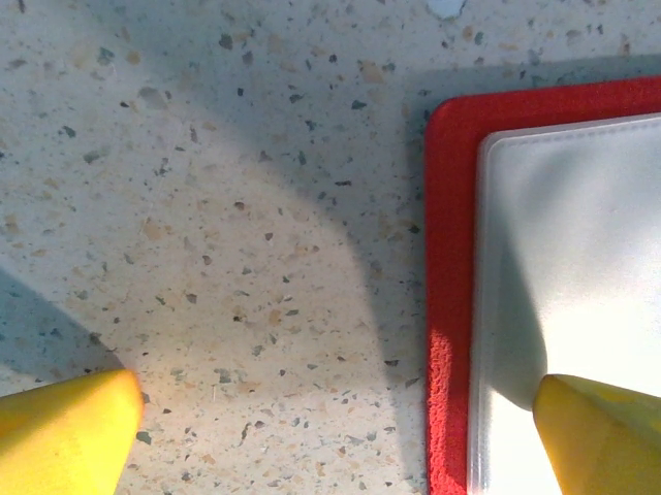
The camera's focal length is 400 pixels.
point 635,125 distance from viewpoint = 7.6 cm.
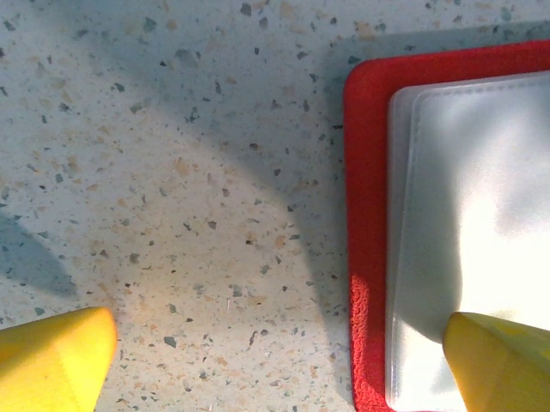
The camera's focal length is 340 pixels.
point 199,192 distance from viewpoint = 8.6 cm.
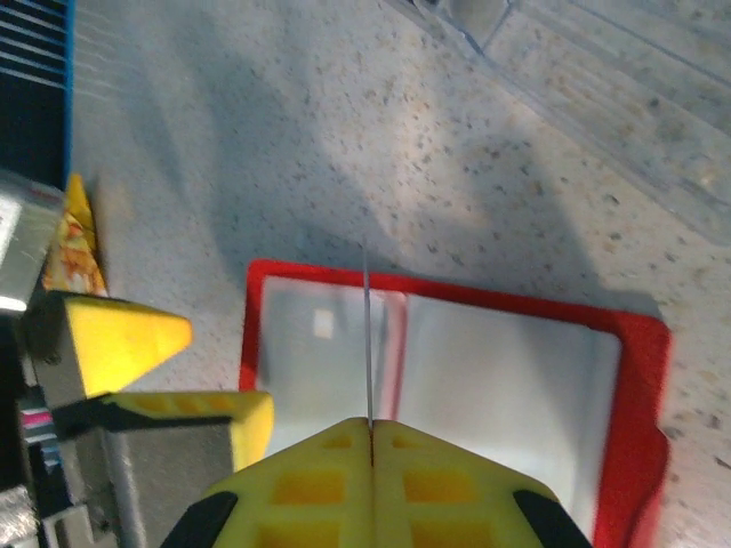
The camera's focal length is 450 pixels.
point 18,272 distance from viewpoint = 13.0 cm.
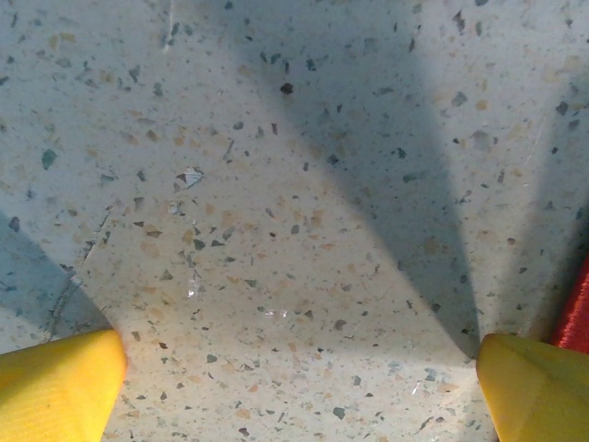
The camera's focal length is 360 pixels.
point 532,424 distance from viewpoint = 7.4 cm.
